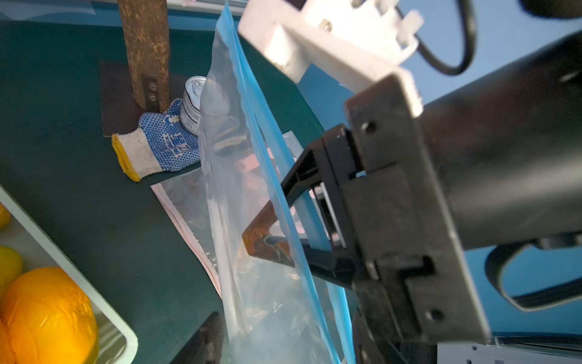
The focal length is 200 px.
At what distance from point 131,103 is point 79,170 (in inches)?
4.84

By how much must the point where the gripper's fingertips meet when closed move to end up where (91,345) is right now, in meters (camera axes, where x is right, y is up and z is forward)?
(-0.188, -0.081, 0.098)

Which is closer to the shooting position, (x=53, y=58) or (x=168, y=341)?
(x=168, y=341)

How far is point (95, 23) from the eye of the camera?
348mm

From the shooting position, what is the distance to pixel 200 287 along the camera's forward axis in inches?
11.70

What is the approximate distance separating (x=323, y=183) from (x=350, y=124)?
2.6cm

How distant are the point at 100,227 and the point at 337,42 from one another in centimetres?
33.5

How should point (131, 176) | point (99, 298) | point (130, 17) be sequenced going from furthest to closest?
1. point (131, 176)
2. point (130, 17)
3. point (99, 298)

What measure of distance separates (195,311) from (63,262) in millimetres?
157

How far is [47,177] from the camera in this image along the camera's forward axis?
0.256 m

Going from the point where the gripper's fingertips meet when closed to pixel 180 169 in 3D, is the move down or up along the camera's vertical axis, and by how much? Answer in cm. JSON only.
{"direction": "up", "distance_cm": 9.4}

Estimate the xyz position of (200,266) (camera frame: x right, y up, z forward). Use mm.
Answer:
(-130, -96, 305)

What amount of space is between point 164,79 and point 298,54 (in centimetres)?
28.8

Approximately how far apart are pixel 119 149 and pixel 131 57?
116 millimetres

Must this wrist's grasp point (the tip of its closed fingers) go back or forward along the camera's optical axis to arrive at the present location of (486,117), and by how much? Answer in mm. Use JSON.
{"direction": "back", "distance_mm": 36}

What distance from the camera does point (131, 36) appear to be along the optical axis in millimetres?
237

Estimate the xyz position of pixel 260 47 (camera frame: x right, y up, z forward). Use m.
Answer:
(-0.011, 0.059, 0.086)

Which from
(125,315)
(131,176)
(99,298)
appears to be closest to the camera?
(99,298)

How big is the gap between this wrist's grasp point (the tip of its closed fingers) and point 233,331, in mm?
102

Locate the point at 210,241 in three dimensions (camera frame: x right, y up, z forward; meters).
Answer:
(-0.121, -0.065, 0.322)

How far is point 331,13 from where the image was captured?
0.077 m

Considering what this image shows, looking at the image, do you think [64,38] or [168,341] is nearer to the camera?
[168,341]

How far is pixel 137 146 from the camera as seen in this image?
1.004ft

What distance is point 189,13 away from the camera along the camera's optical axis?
0.427 meters

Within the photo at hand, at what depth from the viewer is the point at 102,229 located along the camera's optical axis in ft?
0.868

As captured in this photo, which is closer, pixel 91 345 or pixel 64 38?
pixel 91 345

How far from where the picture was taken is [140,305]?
25.9cm
